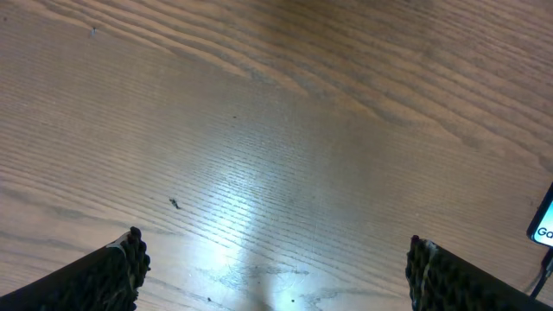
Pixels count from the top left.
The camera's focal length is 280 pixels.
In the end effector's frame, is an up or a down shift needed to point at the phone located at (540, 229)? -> down
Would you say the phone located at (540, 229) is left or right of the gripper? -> right
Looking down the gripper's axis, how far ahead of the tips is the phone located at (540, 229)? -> approximately 6.1 inches
